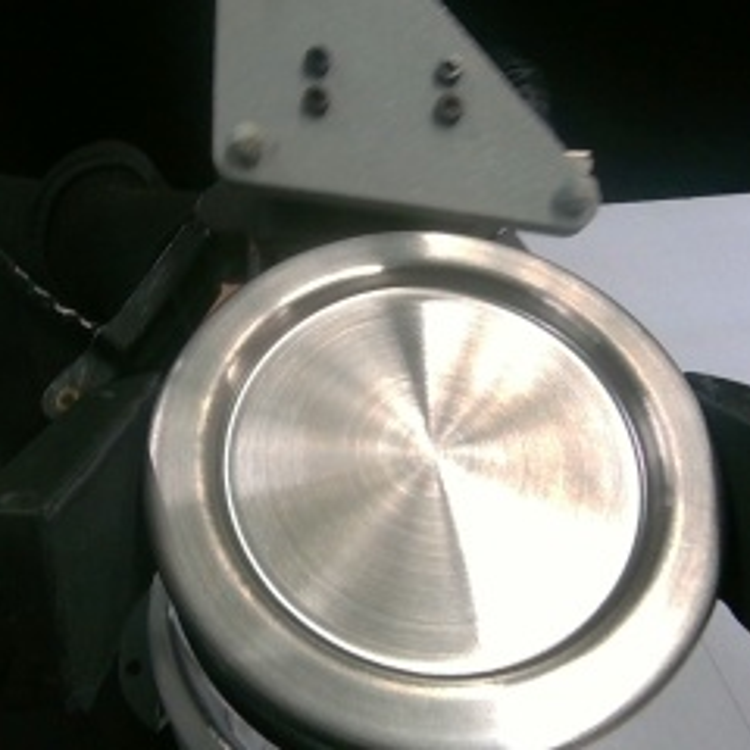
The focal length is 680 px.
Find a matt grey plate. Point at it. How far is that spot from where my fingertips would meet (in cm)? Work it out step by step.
Where the fingertips would meet: at (412, 414), depth ≈ 11.2 cm
Matt grey plate: at (385, 107), depth ≈ 10.4 cm
Forward = object depth - fingertip depth = 10.4 - 11.2 = -0.8 cm
Right of the fingertips ≈ -0.5 cm
Down from the fingertips ≈ -4.7 cm
Straight-line distance = √(forward² + right² + down²) = √((-0.8)² + (-0.5)² + (-4.7)²) = 4.8 cm
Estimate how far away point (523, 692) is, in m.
0.067
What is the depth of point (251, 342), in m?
0.085
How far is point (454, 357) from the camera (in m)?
0.087
